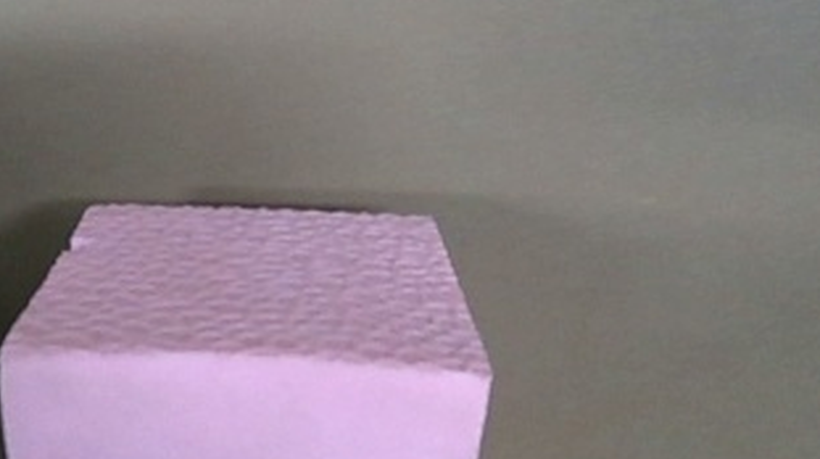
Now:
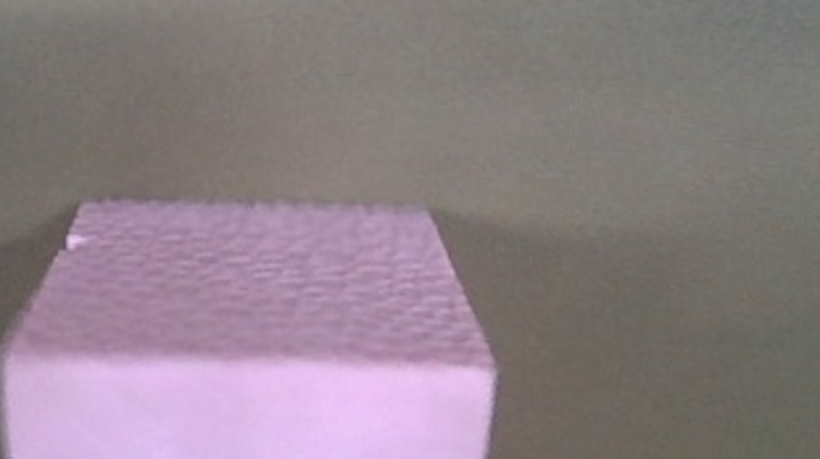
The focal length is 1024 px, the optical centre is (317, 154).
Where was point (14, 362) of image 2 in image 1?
moved
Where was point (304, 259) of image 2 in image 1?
moved
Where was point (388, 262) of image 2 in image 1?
moved
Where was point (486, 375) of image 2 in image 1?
moved
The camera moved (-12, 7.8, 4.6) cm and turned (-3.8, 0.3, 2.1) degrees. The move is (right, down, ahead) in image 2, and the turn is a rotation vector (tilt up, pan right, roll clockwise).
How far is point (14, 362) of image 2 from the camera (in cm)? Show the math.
In image 1: it moved, so can't triangulate
Estimated depth ≈ 11.7 cm
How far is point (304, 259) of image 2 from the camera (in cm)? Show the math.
In image 1: it moved, so can't triangulate
Estimated depth ≈ 14.8 cm
